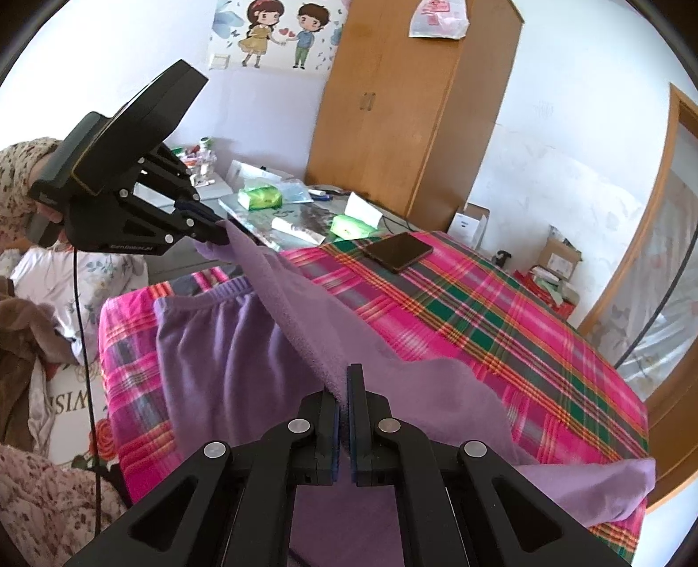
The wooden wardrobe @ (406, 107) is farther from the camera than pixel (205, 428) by 847 millimetres.
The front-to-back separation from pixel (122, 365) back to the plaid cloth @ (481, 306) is 246 millimetres.
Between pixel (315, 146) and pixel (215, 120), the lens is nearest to pixel (215, 120).
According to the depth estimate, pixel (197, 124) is 1071 millimetres from the camera.
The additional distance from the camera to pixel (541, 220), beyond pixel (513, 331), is 760 millimetres.
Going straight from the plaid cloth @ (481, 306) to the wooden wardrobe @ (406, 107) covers 1008 millimetres.
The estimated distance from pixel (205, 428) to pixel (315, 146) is 1686 millimetres.
